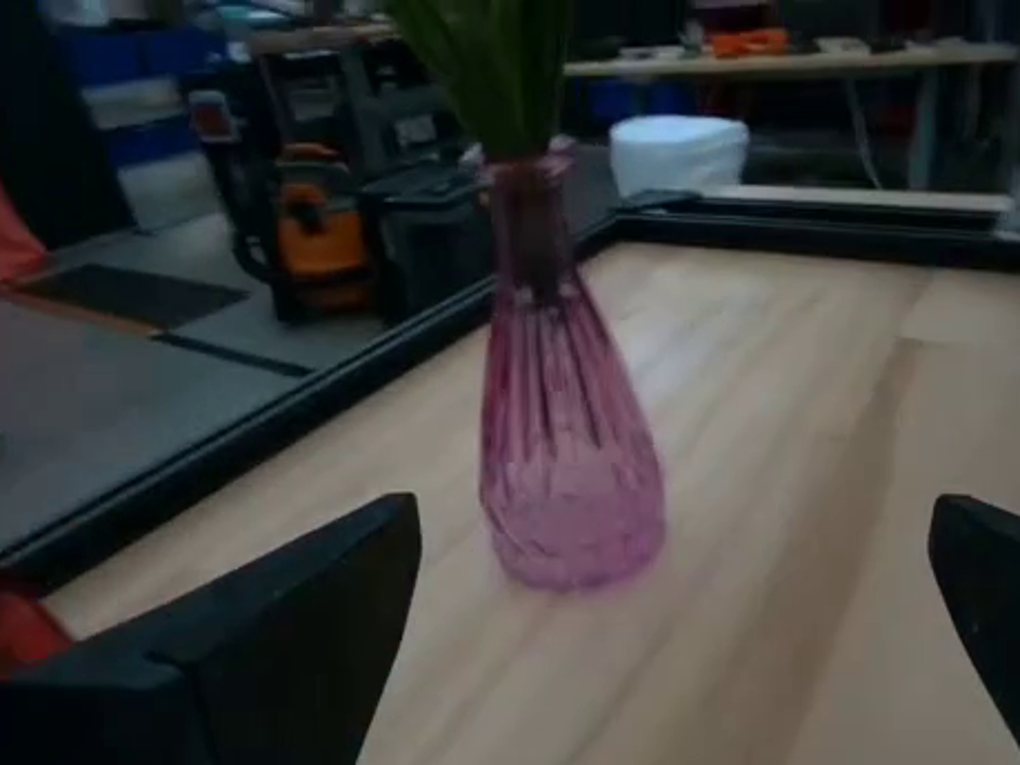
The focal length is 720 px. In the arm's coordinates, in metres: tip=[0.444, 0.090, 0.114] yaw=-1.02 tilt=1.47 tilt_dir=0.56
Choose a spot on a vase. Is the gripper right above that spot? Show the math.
Vase: pixel (574, 485)
Where the gripper would land: below the image
Gap right in the image ≈ -0.030 m
Gap up in the image ≈ 0.114 m
Image right, in the arm's axes = (cos(yaw), sin(yaw)) = (cos(-1.02), sin(-1.02)) = (0.523, -0.852)
Image up, in the arm's axes = (-sin(yaw), cos(yaw)) = (0.852, 0.523)
Move = gap right · image right + gap up · image up = -0.030 · (0.523, -0.852) + 0.114 · (0.852, 0.523) = (0.081, 0.085) m
Target = tip + move = (0.444, 0.090) + (0.081, 0.085) = (0.525, 0.175) m
Distance to move = √(0.081² + 0.085²) = 0.117 m
Lined up (within 0.02 m)? 0.117 ≥ 0.02, so no
